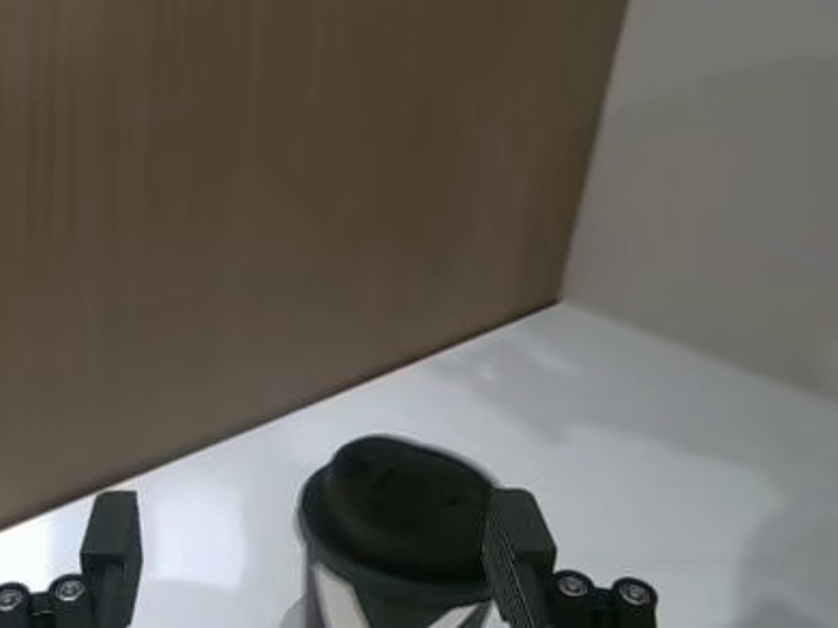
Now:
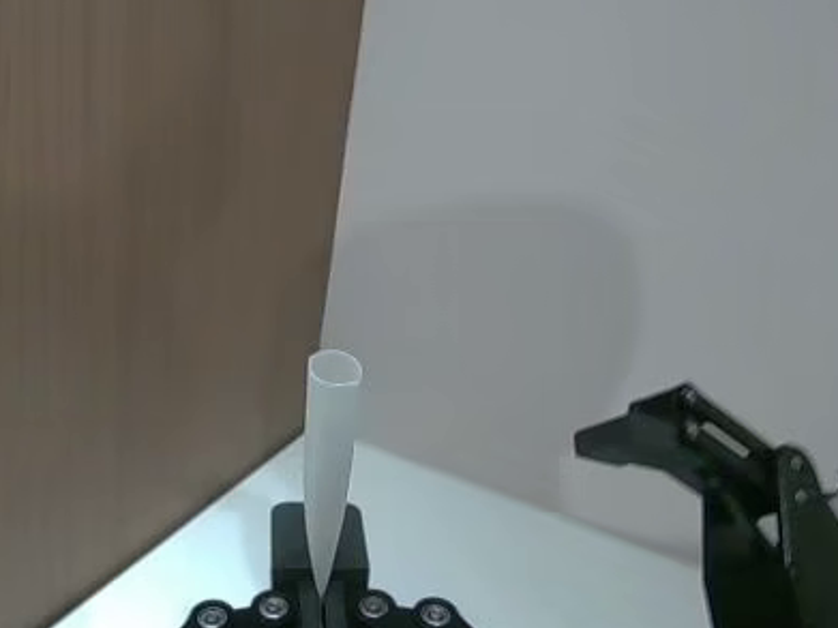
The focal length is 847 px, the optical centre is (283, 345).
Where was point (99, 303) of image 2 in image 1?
[399, 104]
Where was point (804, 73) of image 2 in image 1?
out of view
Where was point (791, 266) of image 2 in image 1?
out of view
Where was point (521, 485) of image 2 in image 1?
[786, 368]
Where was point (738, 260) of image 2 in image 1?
out of view
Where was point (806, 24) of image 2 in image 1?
out of view
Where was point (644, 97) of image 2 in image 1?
out of view
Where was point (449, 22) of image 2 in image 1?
out of view
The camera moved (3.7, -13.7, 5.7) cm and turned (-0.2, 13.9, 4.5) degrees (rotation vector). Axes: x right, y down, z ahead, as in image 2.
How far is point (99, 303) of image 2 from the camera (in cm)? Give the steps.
In image 1: (399, 104)
Lens distortion: small
With the camera's turn undone = (399, 104) rotated by (0.2, -13.9, -4.5) degrees = (173, 101)
Disparity in y = 101 - 303 = -202 px
Pixels from centre = 101 - 345 = -244 px
Depth = (focal length · move down - pixels from centre · move ahead) / disparity = (847 · (-13.7) - (-244) · 5.7) / (-202) = (-11603.9 - (-1390.8)) / (-202) = -10213.1 / (-202) = 50.6 cm
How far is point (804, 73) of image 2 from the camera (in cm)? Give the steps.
In image 1: out of view, so can't triangulate
Estimated depth ≈ 54.5 cm
